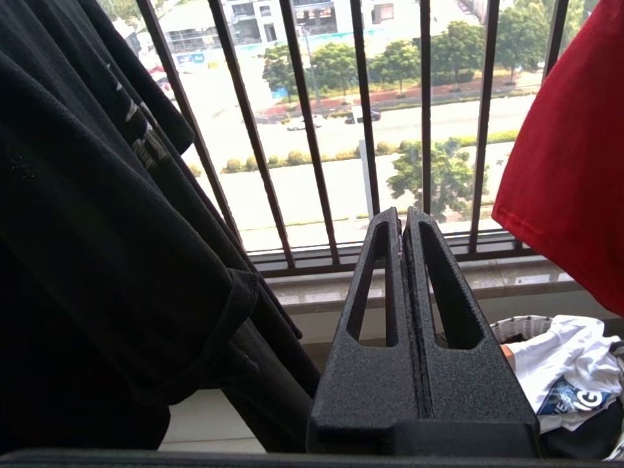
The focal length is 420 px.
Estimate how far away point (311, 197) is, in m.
1.133
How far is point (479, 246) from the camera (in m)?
1.202
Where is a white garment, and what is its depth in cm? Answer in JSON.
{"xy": [567, 369], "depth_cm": 90.5}
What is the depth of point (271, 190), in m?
1.099
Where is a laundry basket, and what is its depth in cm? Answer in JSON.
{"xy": [529, 325], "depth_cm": 102.2}
